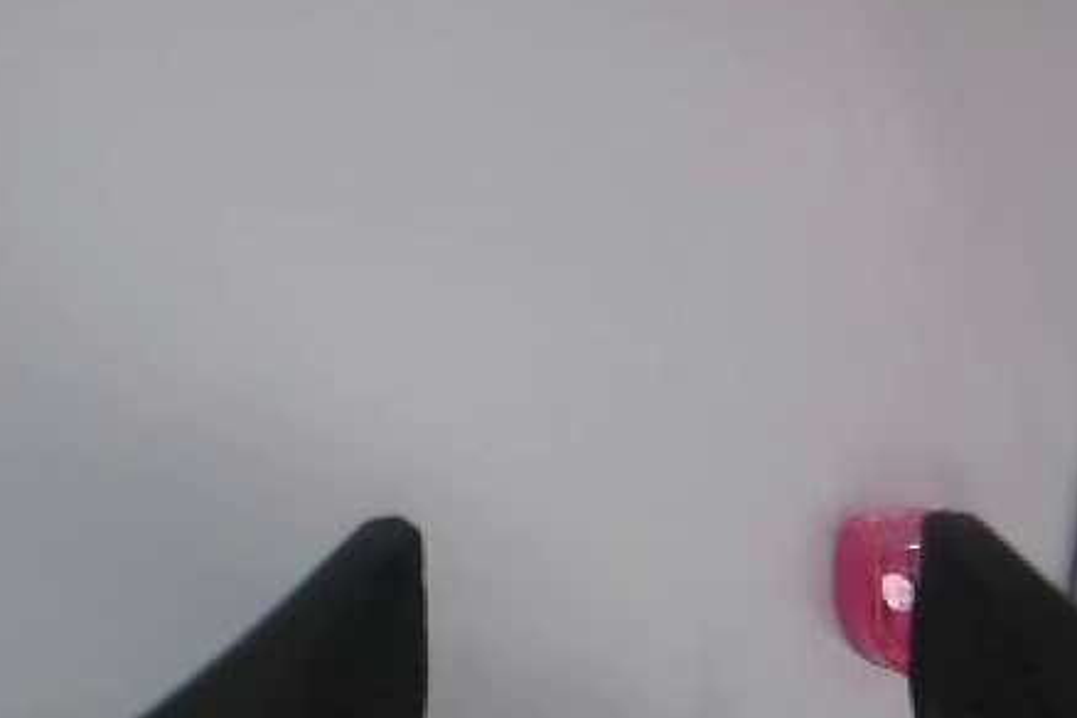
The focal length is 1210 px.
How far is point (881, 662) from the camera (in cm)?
30.3
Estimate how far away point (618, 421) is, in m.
0.301
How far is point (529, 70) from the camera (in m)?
0.305
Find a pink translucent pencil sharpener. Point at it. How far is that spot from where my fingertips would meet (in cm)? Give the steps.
Where the fingertips would meet: at (672, 603), depth: about 12.0 cm
Pink translucent pencil sharpener: at (876, 547), depth: about 30.2 cm
Ahead = object depth - fingertip depth = 30.2 - 12.0 = 18.2 cm
Right of the fingertips: about 5.4 cm
Down from the fingertips: about 3.4 cm
Total distance = sqrt(ahead^2 + right^2 + down^2) = sqrt(18.2^2 + 5.4^2 + 3.4^2) = 19.3 cm
